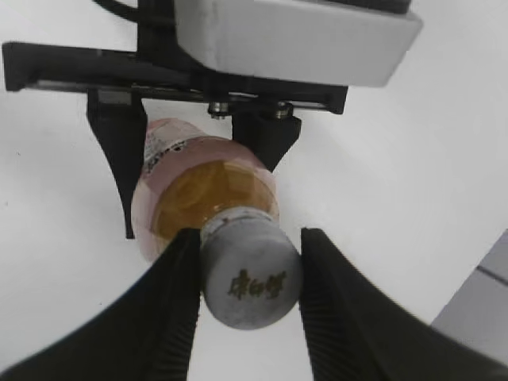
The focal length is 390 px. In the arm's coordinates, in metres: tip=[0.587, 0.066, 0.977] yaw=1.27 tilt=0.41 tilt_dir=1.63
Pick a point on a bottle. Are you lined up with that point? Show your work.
Bottle: at (202, 182)
Where the gripper would land: (252, 257)
Gap right in the image ≈ -0.007 m
Gap up in the image ≈ 0.017 m
Image right, in the arm's axes = (cos(yaw), sin(yaw)) = (cos(1.27), sin(1.27)) = (0.296, 0.955)
Image up, in the arm's axes = (-sin(yaw), cos(yaw)) = (-0.955, 0.296)
Move = gap right × image right + gap up × image up = -0.007 × (0.296, 0.955) + 0.017 × (-0.955, 0.296) = (-0.018, -0.002) m
New position = tip + move = (0.587, 0.066) + (-0.018, -0.002) = (0.569, 0.064) m
Length of the move = √((-0.018)² + (-0.002)²) = 0.018 m
Lined up (within 0.02 m)? 0.018 < 0.02, so yes
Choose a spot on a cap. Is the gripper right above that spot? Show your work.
Cap: at (251, 262)
Where the gripper would land: (252, 257)
Gap right in the image ≈ -0.006 m
Gap up in the image ≈ 0.006 m
Image right, in the arm's axes = (cos(yaw), sin(yaw)) = (cos(1.27), sin(1.27)) = (0.296, 0.955)
Image up, in the arm's axes = (-sin(yaw), cos(yaw)) = (-0.955, 0.296)
Move = gap right × image right + gap up × image up = -0.006 × (0.296, 0.955) + 0.006 × (-0.955, 0.296) = (-0.008, -0.004) m
New position = tip + move = (0.587, 0.066) + (-0.008, -0.004) = (0.579, 0.062) m
Length of the move = √((-0.008)² + (-0.004)²) = 0.009 m
Lined up (within 0.02 m)? 0.009 < 0.02, so yes
